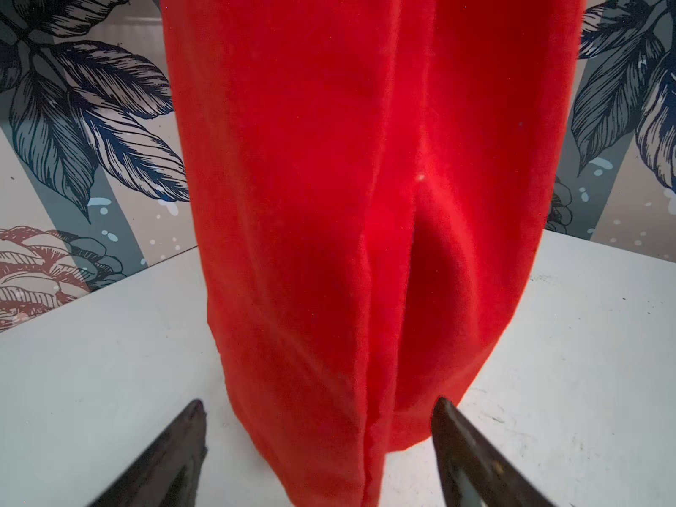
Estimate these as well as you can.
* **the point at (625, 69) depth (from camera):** 43 centimetres.
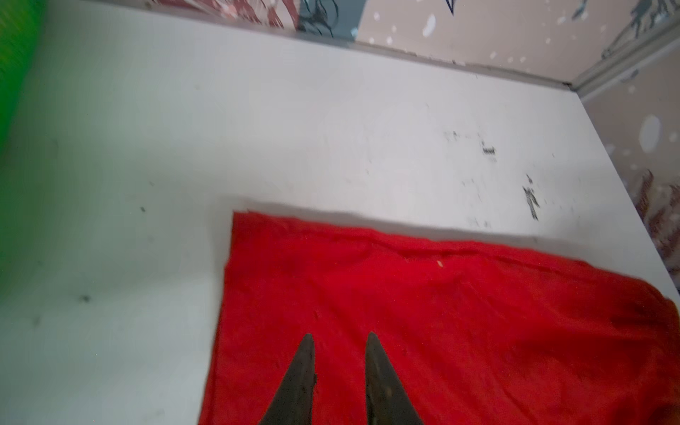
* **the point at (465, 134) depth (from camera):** 35 centimetres.
